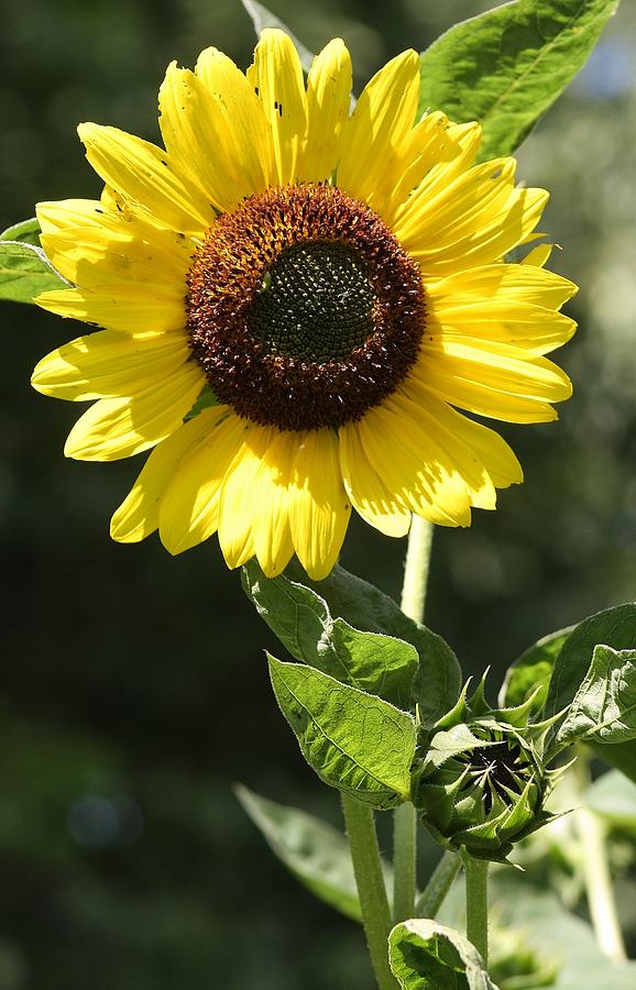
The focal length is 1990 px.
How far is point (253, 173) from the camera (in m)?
0.589
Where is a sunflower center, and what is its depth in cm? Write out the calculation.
Location: (304, 308)
Endpoints: (277, 187), (330, 427)
Size in pixels = sqrt((330 - 277)**2 + (427 - 187)**2) = 246 px
True size ~ 7.4 cm
Distance = focal length * true size / size in pixels = 1990 * 7.4 / 246 = 59.9 cm
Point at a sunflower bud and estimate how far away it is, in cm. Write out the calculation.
Location: (483, 778)
Endpoints: (477, 857), (481, 683)
Size in pixels = sqrt((481 - 477)**2 + (857 - 683)**2) = 174 px
True size ~ 4.6 cm
Distance = focal length * true size / size in pixels = 1990 * 4.6 / 174 = 52.6 cm
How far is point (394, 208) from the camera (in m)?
0.594
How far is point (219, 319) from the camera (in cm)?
60.0
